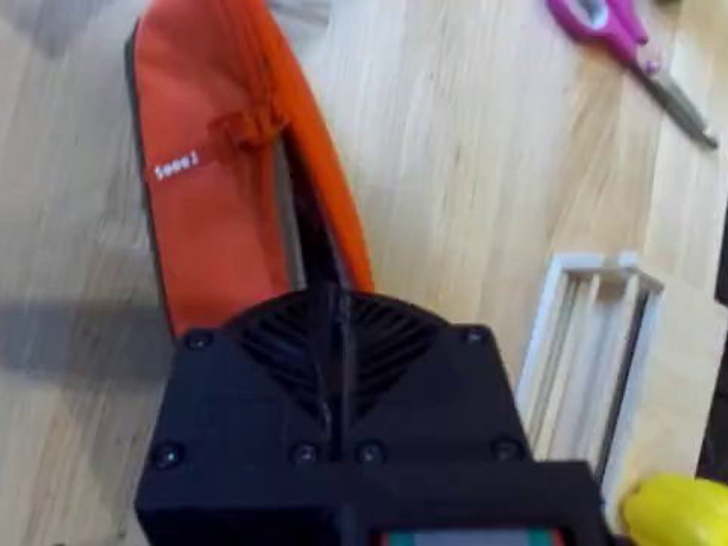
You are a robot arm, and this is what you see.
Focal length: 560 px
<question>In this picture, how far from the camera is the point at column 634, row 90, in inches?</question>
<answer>Its depth is about 16.8 inches.</answer>
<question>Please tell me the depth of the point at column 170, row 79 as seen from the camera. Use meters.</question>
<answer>Roughly 0.221 meters.</answer>
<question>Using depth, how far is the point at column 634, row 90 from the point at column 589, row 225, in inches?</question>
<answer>Close to 4.5 inches.</answer>
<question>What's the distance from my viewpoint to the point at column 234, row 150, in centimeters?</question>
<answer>21.0 centimeters or so.</answer>
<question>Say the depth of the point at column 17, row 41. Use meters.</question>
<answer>Looks like 0.246 meters.</answer>
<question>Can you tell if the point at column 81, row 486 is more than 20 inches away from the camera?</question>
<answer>no</answer>
